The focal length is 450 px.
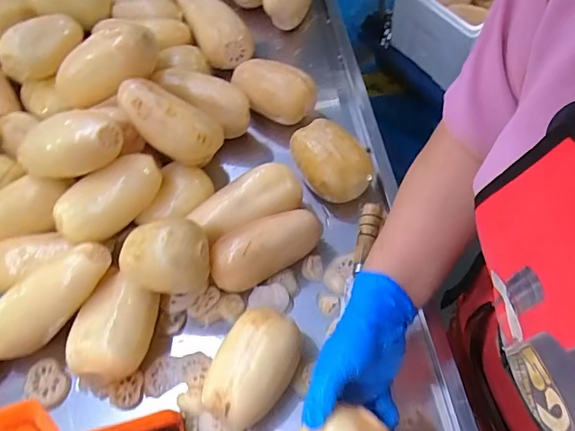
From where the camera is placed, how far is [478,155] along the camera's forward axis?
1.263ft

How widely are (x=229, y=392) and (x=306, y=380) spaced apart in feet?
0.326

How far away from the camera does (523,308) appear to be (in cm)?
27.0

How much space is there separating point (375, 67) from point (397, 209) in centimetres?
183.4

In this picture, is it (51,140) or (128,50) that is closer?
(51,140)

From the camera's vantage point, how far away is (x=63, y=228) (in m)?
0.539

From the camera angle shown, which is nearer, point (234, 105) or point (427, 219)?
point (427, 219)

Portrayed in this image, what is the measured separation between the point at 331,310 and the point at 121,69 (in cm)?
40.7

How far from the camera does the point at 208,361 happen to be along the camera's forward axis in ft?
1.701

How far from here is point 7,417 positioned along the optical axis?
0.398 m

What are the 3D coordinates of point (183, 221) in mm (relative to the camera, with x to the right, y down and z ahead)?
(-116, 7, 504)

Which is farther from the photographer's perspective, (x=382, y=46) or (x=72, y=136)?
(x=382, y=46)

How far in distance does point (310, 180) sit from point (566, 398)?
39.9 centimetres

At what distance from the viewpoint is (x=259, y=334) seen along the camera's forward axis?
1.504 feet

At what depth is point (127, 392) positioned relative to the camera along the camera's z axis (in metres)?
0.513

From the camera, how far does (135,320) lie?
0.503 meters

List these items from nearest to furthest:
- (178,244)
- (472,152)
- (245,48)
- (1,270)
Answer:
(472,152) < (178,244) < (1,270) < (245,48)

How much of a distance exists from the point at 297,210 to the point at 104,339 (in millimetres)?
264

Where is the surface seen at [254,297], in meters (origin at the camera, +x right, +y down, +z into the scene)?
(-0.040, 0.100, 0.549)

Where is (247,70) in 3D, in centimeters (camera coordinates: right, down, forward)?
(-6.0, -22.1, 68.9)

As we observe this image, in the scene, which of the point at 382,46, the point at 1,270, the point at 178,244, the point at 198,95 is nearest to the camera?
the point at 178,244

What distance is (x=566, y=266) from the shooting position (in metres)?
0.232

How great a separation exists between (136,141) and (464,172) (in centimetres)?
40.4
